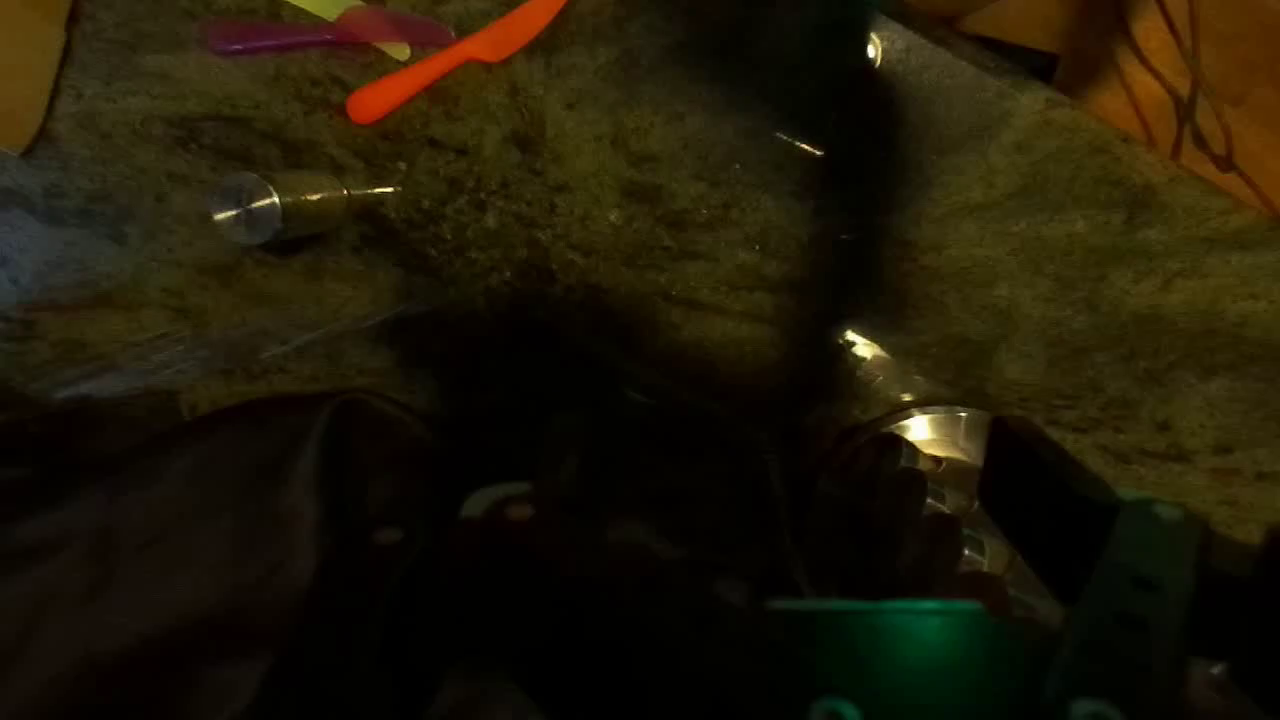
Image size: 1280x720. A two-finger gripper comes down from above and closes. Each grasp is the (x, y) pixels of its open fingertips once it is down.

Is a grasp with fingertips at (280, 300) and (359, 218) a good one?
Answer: No

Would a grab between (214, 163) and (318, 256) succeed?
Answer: Yes

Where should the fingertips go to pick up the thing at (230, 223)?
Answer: [[256, 154], [280, 256]]

